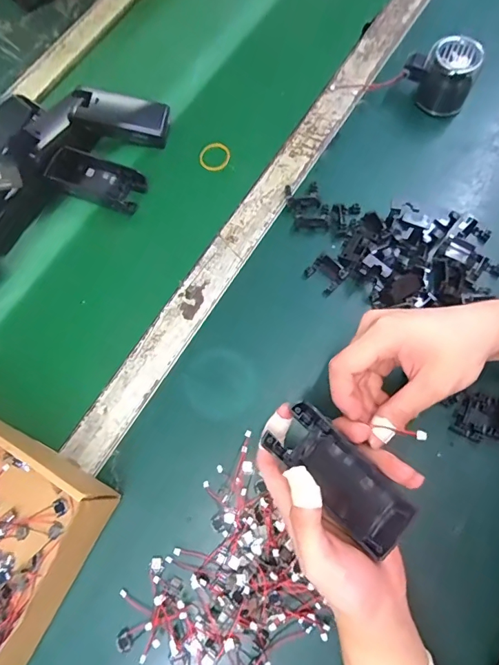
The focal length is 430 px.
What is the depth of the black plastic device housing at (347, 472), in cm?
29.8
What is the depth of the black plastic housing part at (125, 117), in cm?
48.3
